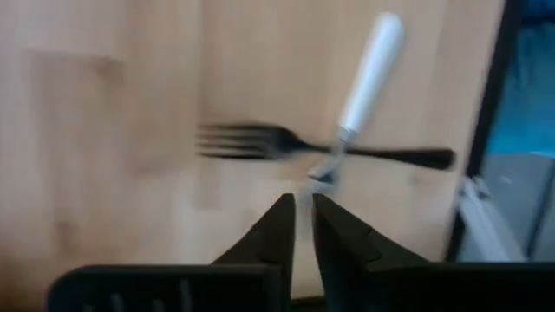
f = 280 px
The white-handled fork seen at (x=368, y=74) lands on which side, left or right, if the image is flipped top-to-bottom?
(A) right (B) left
A
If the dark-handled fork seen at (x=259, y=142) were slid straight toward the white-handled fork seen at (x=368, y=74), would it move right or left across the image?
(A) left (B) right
B
